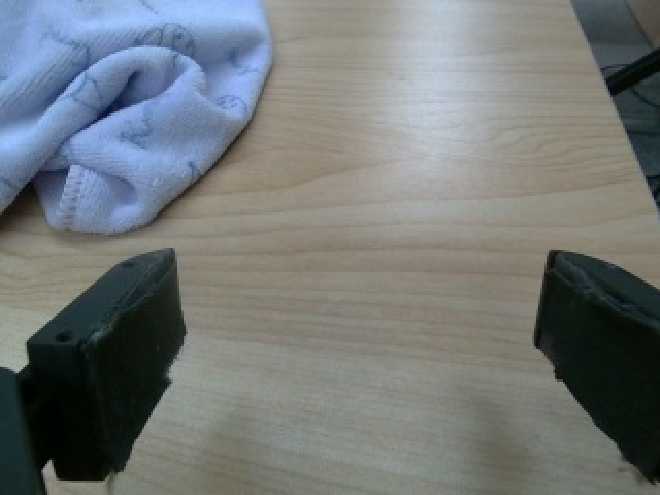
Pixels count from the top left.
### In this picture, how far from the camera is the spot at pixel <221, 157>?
Around 179 mm.

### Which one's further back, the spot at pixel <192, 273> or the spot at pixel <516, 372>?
The spot at pixel <192, 273>.

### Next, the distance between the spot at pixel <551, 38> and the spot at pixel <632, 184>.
Around 113 mm.

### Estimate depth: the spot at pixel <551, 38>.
Around 236 mm.

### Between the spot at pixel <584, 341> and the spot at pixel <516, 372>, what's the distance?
Around 44 mm.

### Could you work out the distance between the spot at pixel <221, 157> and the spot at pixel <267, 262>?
Around 58 mm.

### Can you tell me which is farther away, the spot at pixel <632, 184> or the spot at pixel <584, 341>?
The spot at pixel <632, 184>.

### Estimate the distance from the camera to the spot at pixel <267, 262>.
Around 144 mm.

